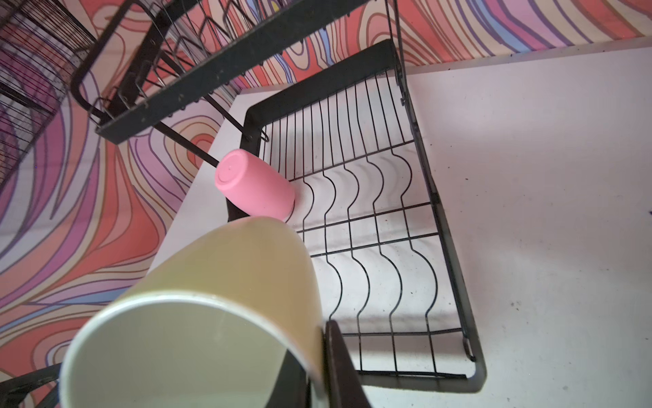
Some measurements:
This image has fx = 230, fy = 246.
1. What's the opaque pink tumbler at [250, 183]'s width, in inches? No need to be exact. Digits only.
3
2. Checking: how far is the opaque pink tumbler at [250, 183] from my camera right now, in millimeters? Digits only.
294
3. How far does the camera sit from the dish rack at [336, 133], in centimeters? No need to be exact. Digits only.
38
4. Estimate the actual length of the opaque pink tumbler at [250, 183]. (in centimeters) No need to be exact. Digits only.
12
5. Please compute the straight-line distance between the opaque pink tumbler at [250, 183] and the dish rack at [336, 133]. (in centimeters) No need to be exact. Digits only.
17
